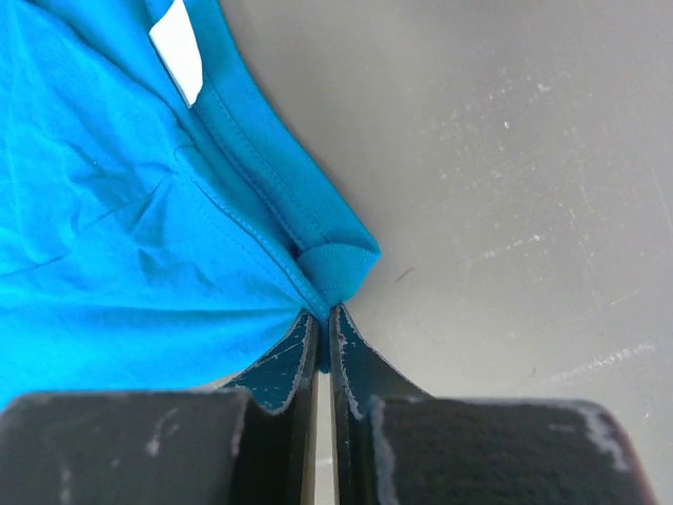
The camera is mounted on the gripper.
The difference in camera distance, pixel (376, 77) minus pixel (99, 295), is -1.1 in.
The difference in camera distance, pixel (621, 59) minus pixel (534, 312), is -1.1 in.
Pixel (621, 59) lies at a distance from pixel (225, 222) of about 5.4 in.
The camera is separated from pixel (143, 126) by 5.6 in.
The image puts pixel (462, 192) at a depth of 5.6 in.
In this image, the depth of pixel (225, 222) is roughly 5.8 in.
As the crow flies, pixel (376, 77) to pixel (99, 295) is 5.3 in.
